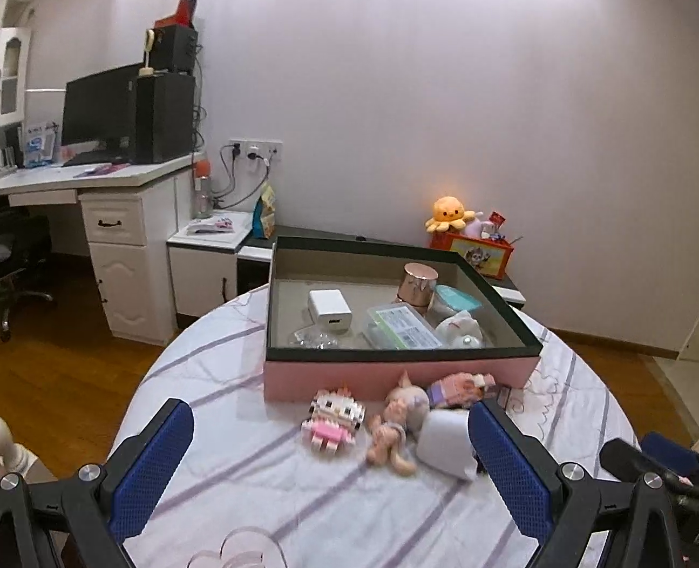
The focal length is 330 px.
How far is the spot at pixel (49, 302) from the spot at pixel (355, 449) (feet)? No need to be exact. Tell me briefly. Answer: Roughly 6 ft in a straight line.
Say which is nearer to the lens: the spot at pixel (355, 449) or the spot at pixel (266, 188). Tell me briefly. Answer: Closer: the spot at pixel (355, 449)
In terms of distance from the camera, by what margin does the spot at pixel (49, 302) exceed the spot at pixel (347, 475) (feet)? No need to be exact. Tell me briefly. Answer: 3 ft farther.
Depth estimate for the spot at pixel (222, 336), please. Answer in feet. No need to be exact. Tell me briefly. Answer: Depth: 1 ft.
Along the viewing direction, how far away is the spot at pixel (380, 134) (feet)? No need to be exact. Tell me briefly. Answer: Roughly 4 ft from the viewpoint.
From where this photo was taken, how far away is the spot at pixel (557, 208) (feet)? No need to be exact. Tell me briefly. Answer: It's roughly 5 ft from the lens.
